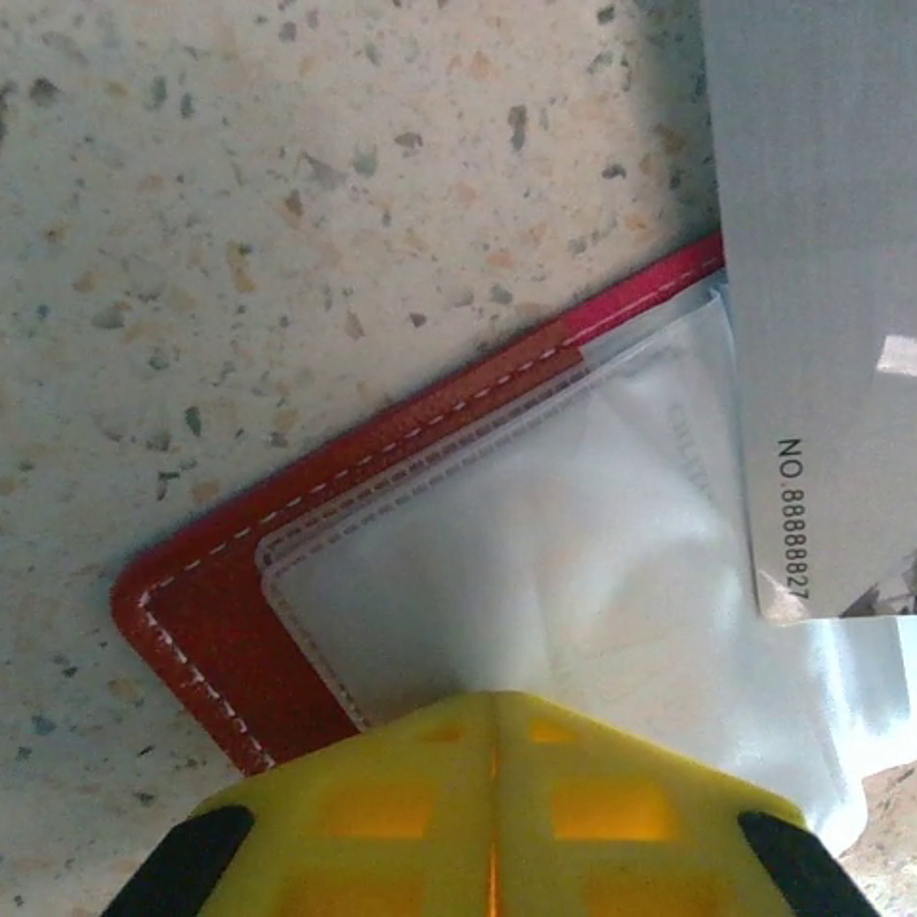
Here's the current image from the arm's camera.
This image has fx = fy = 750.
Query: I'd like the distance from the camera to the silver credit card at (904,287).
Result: 83 millimetres
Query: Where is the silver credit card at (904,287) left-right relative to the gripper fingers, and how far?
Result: 46 millimetres to the right
